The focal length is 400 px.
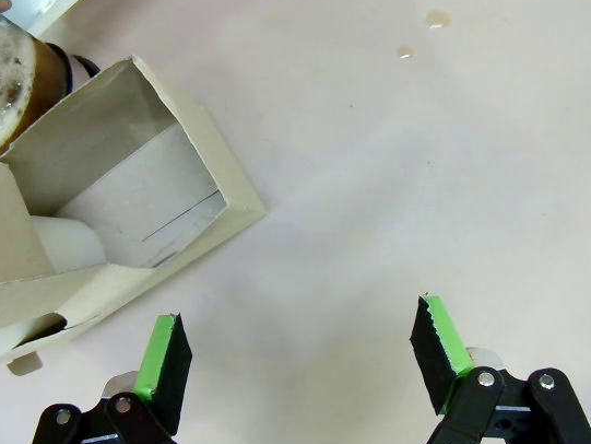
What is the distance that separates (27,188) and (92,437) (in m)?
0.181

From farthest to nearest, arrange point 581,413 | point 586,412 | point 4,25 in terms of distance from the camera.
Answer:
point 586,412
point 4,25
point 581,413

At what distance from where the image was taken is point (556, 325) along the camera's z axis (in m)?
0.219

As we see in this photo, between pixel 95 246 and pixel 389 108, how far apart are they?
0.694ft

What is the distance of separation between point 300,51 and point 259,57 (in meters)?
0.028

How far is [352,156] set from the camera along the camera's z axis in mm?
238

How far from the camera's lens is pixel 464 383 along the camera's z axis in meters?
0.088

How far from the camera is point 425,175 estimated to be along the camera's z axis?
0.233m

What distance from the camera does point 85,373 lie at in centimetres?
25.0

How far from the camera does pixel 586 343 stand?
0.215m

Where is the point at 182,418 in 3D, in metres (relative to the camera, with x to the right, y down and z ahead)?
(-0.076, 0.134, 0.241)

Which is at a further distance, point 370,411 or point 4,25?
point 370,411

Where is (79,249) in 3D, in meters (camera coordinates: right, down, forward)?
(-0.133, 0.018, 0.219)

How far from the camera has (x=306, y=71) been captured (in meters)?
0.243

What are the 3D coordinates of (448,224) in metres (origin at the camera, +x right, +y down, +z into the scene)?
(0.093, 0.002, 0.230)

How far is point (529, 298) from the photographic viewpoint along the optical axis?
22.2cm

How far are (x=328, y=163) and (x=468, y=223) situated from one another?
0.309 ft

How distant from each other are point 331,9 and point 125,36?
0.507 ft

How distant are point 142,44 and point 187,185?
0.116 m

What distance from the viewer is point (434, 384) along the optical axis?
111 mm

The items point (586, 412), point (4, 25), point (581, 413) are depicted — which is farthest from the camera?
point (586, 412)

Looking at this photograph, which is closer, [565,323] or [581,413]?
[581,413]

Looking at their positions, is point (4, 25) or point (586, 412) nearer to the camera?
point (4, 25)
